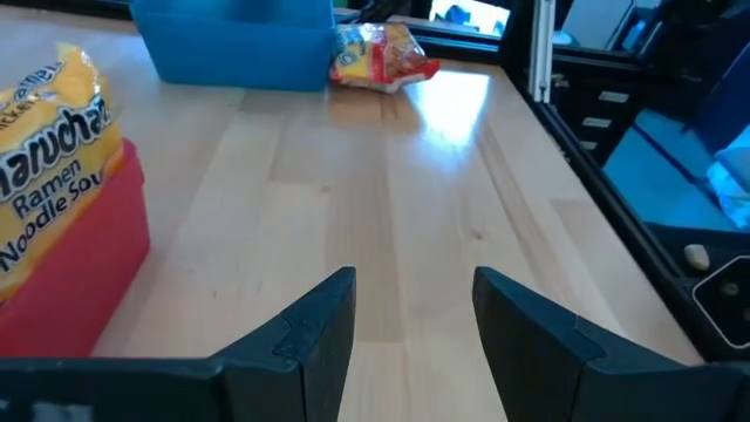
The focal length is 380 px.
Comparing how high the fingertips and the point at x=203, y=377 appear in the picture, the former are higher.
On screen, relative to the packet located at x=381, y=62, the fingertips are lower.
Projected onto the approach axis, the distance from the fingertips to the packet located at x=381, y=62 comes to 34.7 cm.
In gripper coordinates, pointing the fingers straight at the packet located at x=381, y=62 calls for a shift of 0.8 cm to the left and 7.1 cm up.
